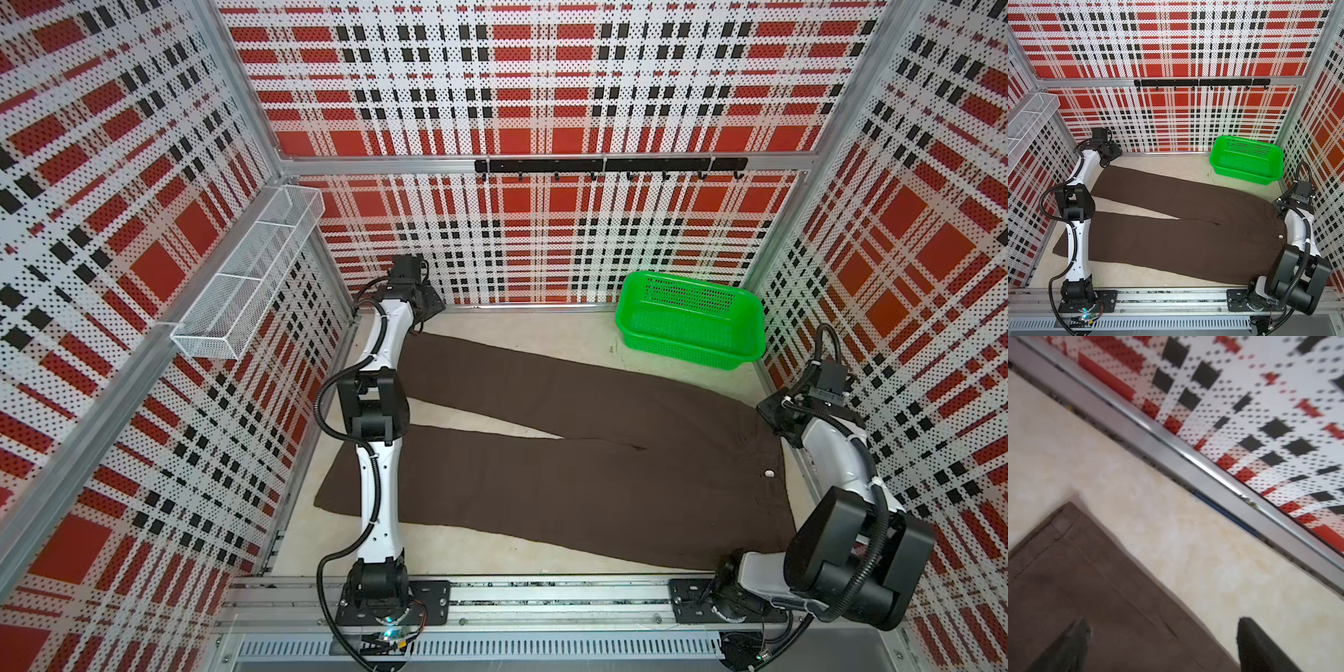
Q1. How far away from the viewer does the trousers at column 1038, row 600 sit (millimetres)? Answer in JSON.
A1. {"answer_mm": 178}

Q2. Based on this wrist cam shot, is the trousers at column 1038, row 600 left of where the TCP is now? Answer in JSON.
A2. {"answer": true}

